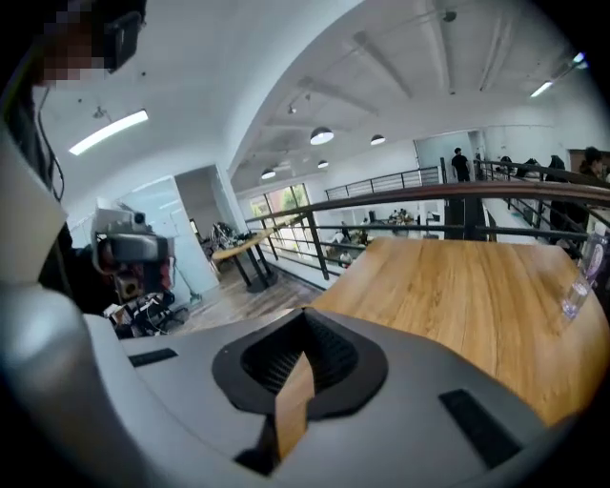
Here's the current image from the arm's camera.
point <344, 149> range from camera (feet)	17.9
point <305, 376> distance from lens (feet)	0.9
camera range gap point <345, 138> over point <192, 132> (feet)	10.5
